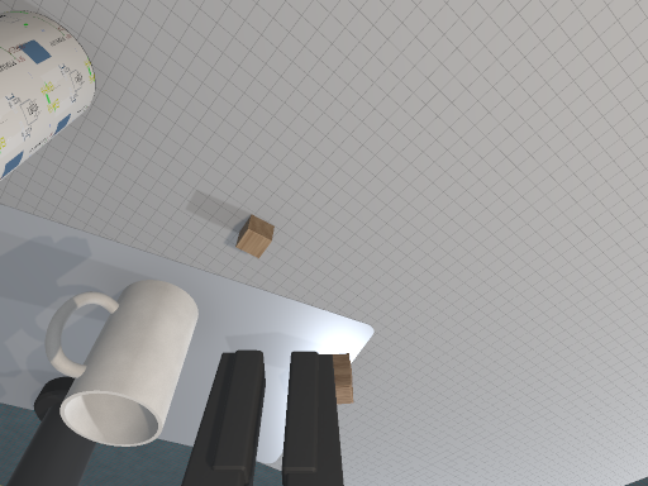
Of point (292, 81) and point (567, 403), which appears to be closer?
point (292, 81)

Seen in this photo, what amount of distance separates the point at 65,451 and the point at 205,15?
40.9 centimetres

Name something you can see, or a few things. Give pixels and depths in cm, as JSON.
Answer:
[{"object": "mug", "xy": [125, 362], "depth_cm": 31.9}, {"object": "block", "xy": [255, 236], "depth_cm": 33.4}]

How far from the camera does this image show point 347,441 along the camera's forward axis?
0.54 meters

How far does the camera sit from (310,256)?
0.37 m

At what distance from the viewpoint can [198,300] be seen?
40.2 cm

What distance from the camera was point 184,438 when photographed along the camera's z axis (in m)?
0.54

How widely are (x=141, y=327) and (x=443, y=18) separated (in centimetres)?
30.2

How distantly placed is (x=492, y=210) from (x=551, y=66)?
10.8 cm

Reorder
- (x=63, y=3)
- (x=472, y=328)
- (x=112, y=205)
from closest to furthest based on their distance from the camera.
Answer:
(x=63, y=3)
(x=112, y=205)
(x=472, y=328)

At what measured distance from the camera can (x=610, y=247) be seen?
1.196 ft

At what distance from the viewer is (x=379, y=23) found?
0.872 ft

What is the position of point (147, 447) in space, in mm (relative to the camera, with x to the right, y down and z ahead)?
(-872, 1010, 2204)

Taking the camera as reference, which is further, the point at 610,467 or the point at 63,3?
the point at 610,467

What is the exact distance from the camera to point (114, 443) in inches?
13.32

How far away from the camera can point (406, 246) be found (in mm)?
365

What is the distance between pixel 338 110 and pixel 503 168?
0.13 meters

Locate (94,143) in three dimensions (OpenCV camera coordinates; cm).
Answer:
(-16.1, -7.0, 31.3)
